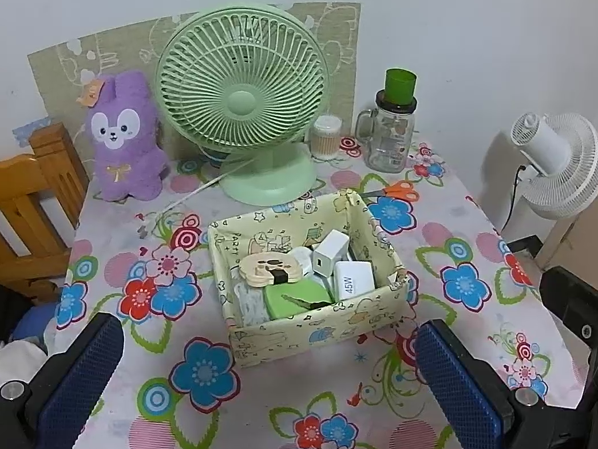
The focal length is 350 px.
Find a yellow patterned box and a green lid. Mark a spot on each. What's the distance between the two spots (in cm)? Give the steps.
Yellow patterned box: at (299, 222), depth ≈ 44.6 cm
Green lid: at (398, 80), depth ≈ 49.9 cm
Difference across the image ≈ 27.7 cm
Depth difference = 49.9 − 44.6 = 5.3 cm
Distance = √(difference across the image² + depth difference²) = √(27.7² + 5.3²) = 28.2 cm
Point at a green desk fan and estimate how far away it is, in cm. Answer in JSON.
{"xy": [239, 75], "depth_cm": 37.0}
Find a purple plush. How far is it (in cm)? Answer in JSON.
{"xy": [131, 163], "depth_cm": 54.9}
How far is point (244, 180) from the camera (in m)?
0.593
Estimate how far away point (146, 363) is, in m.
0.388
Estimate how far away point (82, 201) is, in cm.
64.2
